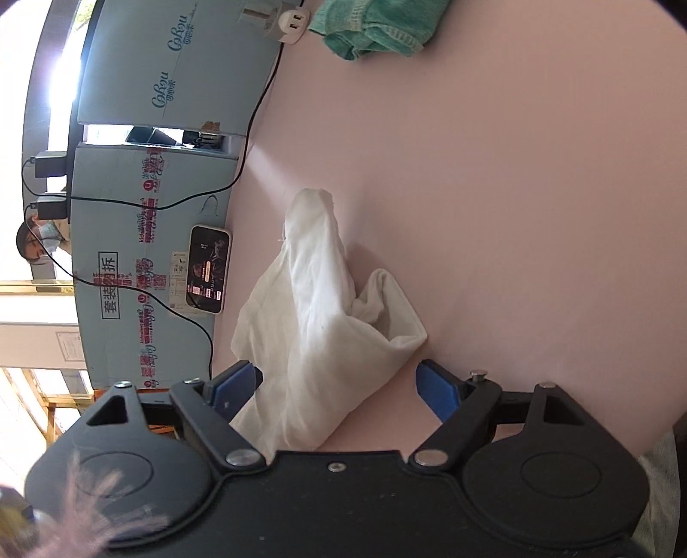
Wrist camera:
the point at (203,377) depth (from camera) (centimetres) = 62.5
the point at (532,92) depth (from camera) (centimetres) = 10.1
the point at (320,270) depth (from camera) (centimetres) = 15.8
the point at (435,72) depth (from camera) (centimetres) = 14.6
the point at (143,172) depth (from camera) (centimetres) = 40.0
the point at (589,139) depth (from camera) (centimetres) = 8.3
